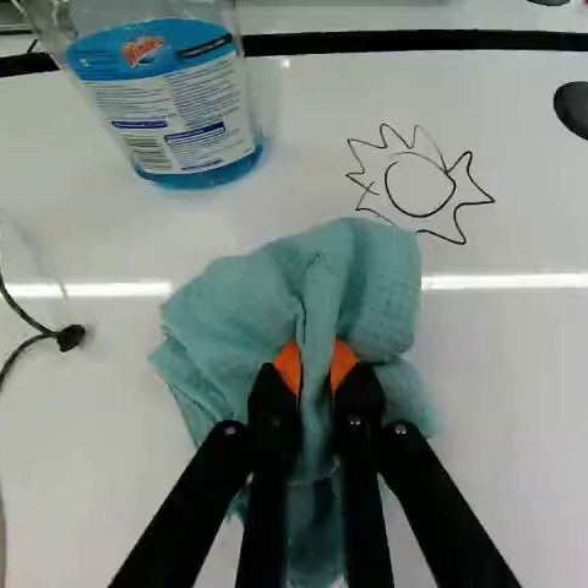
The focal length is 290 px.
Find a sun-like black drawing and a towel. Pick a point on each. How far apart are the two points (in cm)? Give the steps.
Sun-like black drawing: pixel (419, 192), depth ≈ 25.7 cm
Towel: pixel (343, 278), depth ≈ 15.8 cm
Gap across the image ≈ 11.5 cm
Depth gap = 25.7 - 15.8 = 9.9 cm
Straight-line distance = sqrt(gap across the image^2 + depth gap^2) = sqrt(11.5^2 + 9.9^2) = 15.2 cm
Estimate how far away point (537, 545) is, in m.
0.175
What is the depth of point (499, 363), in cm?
21.0
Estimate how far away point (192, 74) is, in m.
0.175
